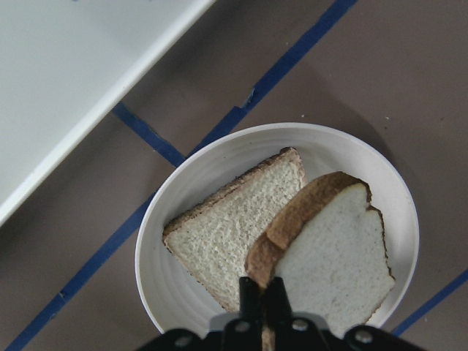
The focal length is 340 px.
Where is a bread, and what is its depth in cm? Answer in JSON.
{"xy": [210, 238], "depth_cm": 23.0}
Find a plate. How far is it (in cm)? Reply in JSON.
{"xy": [176, 301], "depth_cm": 25.1}
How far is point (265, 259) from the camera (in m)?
0.145
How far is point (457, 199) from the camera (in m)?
0.262
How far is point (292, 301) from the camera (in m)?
0.155
